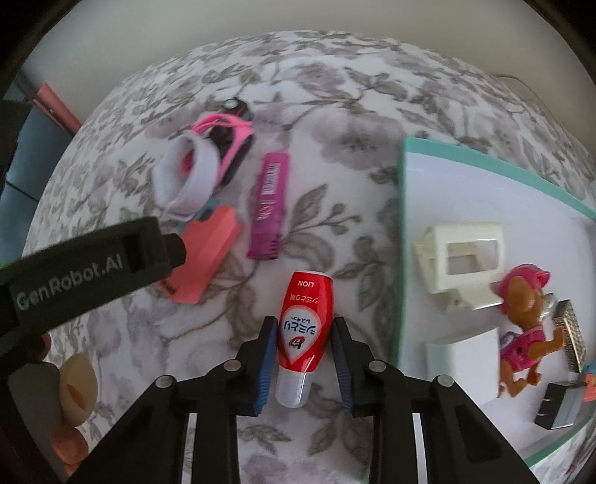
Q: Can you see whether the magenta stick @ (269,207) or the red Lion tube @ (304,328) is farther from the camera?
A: The magenta stick.
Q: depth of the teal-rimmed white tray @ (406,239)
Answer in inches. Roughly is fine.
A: 4 inches.
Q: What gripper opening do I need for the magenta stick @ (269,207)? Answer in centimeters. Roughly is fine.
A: 2 centimeters.
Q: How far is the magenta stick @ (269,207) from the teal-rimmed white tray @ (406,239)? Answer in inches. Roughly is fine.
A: 3 inches.
